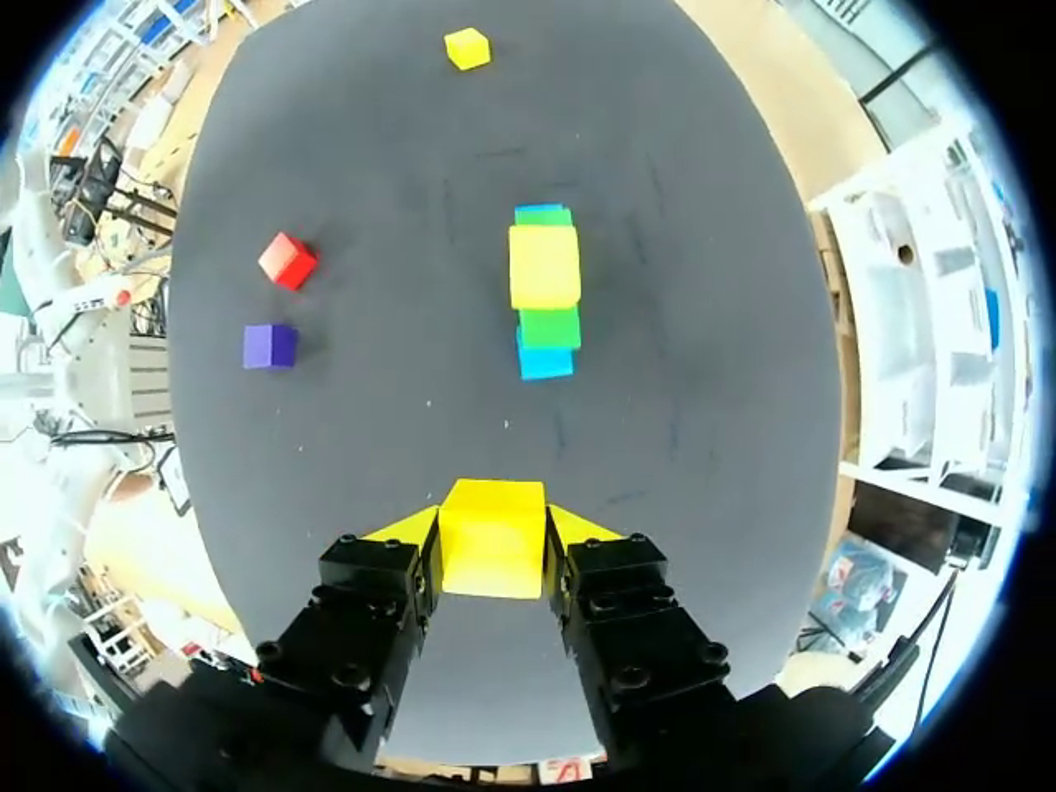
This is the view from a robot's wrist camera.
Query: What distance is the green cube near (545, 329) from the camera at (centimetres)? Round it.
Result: 17
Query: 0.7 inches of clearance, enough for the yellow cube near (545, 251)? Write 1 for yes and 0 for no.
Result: 0
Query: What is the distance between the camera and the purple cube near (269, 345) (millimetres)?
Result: 204
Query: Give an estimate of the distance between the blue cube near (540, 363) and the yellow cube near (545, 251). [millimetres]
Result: 76
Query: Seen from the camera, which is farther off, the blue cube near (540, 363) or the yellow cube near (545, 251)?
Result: blue cube
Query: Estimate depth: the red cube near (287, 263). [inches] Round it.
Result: 8
